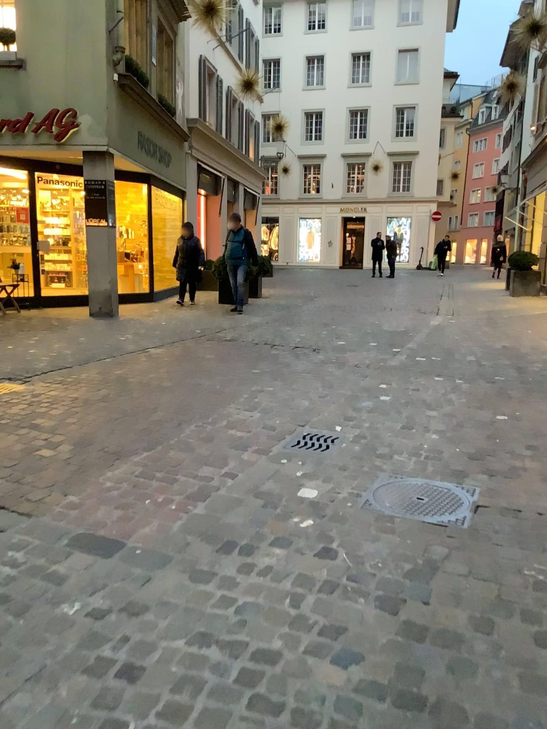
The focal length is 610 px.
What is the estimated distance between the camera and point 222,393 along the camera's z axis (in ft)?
16.2

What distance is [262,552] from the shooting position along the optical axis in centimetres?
248

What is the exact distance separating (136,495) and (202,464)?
53 centimetres

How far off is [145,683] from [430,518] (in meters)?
1.54

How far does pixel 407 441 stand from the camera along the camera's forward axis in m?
3.90

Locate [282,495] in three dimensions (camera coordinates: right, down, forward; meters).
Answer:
(0.05, 0.70, 3.05)

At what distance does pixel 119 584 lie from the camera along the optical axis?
224cm

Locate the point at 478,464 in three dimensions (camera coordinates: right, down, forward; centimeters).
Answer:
(118, 62, 347)

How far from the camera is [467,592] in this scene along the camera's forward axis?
218 cm

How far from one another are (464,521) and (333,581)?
82cm

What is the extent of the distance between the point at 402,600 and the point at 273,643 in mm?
513

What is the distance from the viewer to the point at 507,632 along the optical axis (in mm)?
1959

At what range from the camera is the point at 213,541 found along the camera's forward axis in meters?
2.57

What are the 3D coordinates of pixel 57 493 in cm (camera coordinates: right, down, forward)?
(-107, 68, 301)

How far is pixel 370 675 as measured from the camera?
176 cm

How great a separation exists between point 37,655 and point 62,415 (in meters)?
2.53

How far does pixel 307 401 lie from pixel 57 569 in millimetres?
2735

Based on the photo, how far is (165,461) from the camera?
3.46 metres
